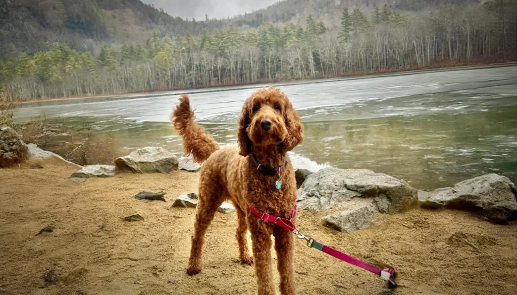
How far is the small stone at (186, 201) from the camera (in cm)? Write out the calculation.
Edge pixels: (174, 201), (197, 202)
True size ≈ 35.2 cm
Size in the image = √((197 - 174)² + (202 - 201)²) = 23 px
Focal length ≈ 300 px
Distance from the camera = focal length · true size / size in the image = 300 · 35.2 / 23 = 459.1 cm
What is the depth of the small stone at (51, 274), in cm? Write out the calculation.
Edge pixels: (43, 281), (59, 270)
True size ≈ 16.8 cm
Size in the image = √((59 - 43)² + (281 - 270)²) = 19 px
Distance from the camera = focal length · true size / size in the image = 300 · 16.8 / 19 = 265.3 cm
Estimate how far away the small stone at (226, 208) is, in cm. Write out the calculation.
Edge pixels: (218, 207), (234, 211)
True size ≈ 24.8 cm
Size in the image = √((234 - 218)² + (211 - 207)²) = 16 px
Distance from the camera = focal length · true size / size in the image = 300 · 24.8 / 16 = 465.0 cm
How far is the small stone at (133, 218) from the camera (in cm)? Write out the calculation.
Edge pixels: (122, 219), (143, 217)
True size ≈ 29.0 cm
Size in the image = √((143 - 122)² + (219 - 217)²) = 21 px
Distance from the camera = focal length · true size / size in the image = 300 · 29.0 / 21 = 414.3 cm
